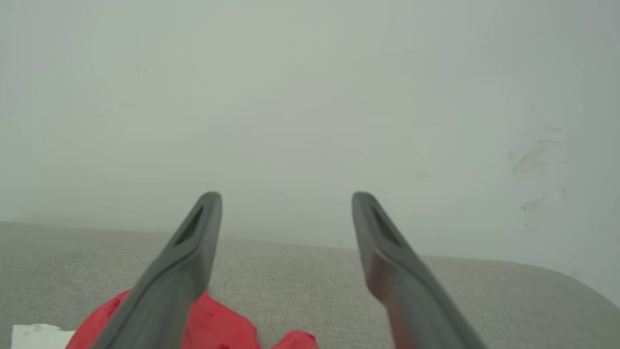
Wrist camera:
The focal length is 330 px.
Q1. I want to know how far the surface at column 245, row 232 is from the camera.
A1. 0.696 m

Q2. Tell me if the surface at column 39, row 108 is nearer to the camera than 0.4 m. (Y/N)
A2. N

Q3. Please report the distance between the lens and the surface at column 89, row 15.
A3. 0.591 m

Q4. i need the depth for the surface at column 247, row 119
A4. 0.627 m

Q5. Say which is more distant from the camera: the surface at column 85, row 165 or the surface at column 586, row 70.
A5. the surface at column 85, row 165

